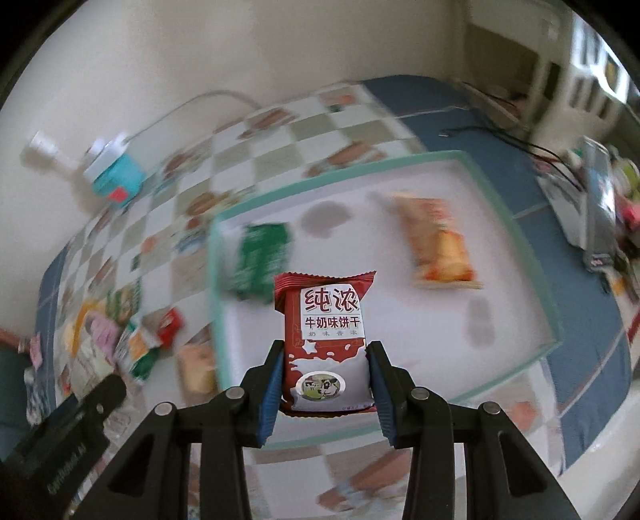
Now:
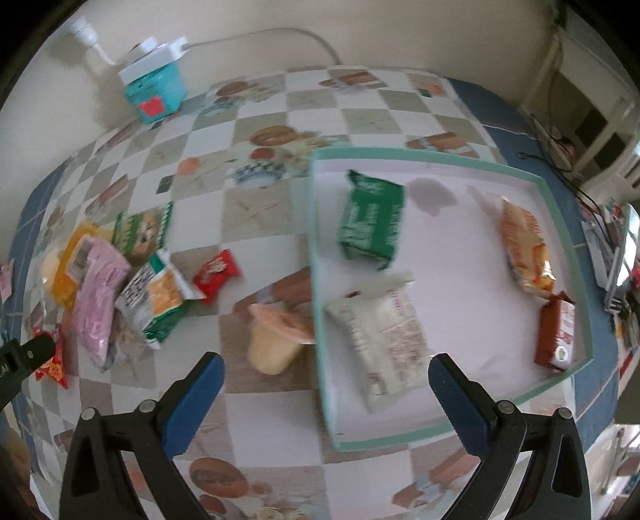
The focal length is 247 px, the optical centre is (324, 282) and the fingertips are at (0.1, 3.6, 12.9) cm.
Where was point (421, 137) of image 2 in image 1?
[322, 160]
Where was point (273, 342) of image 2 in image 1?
[192, 372]
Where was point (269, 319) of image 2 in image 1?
[189, 357]
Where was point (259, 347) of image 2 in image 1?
[186, 376]
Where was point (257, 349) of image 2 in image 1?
[188, 376]
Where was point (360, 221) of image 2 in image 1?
[245, 268]
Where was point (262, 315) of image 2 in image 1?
[185, 354]
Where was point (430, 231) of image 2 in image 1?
[320, 255]
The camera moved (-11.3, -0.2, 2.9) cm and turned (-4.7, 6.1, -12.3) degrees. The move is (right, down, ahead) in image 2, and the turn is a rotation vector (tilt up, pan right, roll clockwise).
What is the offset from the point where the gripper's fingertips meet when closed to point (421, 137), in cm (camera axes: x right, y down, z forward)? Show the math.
Match in image 1: (322, 160)
Lens distortion: too large to triangulate
Depth by eye ~ 24.1 cm
Right of the camera ~ 11.6 cm
Down from the camera ~ -17.3 cm
Offset = (right, down, depth) - fingertips = (11.6, -17.3, 24.1) - (0.1, 3.6, 12.9) = (11.5, -20.9, 11.2) cm
Is that point where the fingertips would close? no
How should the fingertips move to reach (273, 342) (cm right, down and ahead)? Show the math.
Match in image 1: (192, 372)
Lens distortion: too large to triangulate
Depth by eye ~ 14.2 cm
Right of the camera ~ -3.0 cm
Down from the camera ~ 3.6 cm
Offset = (right, down, depth) - fingertips = (-3.0, 3.6, 14.2) - (0.1, 3.6, 12.9) = (-3.1, 0.0, 1.3) cm
Is that point where the fingertips would close? maybe
